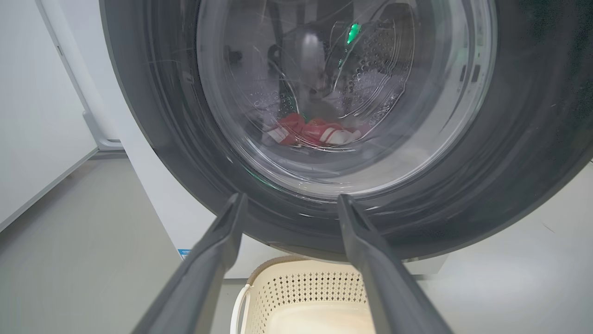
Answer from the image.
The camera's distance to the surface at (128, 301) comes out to 0.502 metres.
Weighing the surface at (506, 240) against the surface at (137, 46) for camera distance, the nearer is the surface at (137, 46).
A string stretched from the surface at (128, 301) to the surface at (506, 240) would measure 1.003 metres.
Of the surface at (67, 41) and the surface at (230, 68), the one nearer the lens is the surface at (230, 68).
